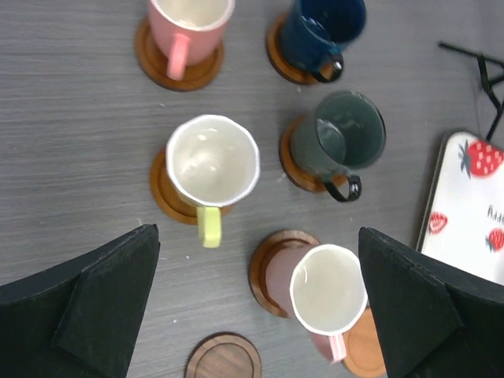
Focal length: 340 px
The pink cup at 315,287 sideways from the fingers: how far in centimetres? Format: JSON Positive means left. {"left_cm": -6.2}
Along the approach direction, how far is the pink cup at 315,287 past the fingertips in centimetres? Format: JSON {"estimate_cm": 8.2}
